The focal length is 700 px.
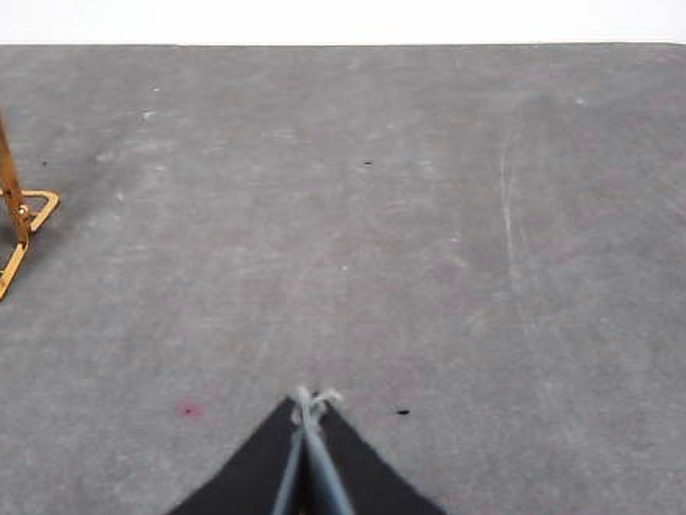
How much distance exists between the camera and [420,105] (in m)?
0.589

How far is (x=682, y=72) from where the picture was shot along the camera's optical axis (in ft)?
2.198

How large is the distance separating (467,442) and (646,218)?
0.226 m

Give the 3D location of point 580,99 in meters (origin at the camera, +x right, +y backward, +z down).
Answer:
(0.198, -0.607, -0.132)

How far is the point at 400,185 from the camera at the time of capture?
1.524 feet

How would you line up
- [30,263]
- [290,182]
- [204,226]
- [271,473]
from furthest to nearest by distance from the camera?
[290,182] → [204,226] → [30,263] → [271,473]

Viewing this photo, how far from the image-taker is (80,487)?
0.253 metres

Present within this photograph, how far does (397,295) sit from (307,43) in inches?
17.58

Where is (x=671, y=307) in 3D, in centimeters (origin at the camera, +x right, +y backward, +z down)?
(16.2, -35.9, 2.5)

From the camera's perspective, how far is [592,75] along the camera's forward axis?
660 millimetres

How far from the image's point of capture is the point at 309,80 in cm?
63.6

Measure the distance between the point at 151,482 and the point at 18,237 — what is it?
0.196m

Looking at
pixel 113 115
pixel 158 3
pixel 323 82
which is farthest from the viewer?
pixel 158 3

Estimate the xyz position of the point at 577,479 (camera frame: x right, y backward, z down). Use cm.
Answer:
(8.7, -26.5, 8.3)

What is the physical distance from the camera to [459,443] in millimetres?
278

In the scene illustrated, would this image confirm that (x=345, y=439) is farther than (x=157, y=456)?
No

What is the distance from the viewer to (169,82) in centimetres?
62.2

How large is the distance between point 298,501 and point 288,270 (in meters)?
0.267

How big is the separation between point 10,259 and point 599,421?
0.994 feet

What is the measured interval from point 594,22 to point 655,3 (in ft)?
0.197

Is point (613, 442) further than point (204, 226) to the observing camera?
No

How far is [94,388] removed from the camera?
29.6 centimetres

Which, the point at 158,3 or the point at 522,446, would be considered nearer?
the point at 522,446
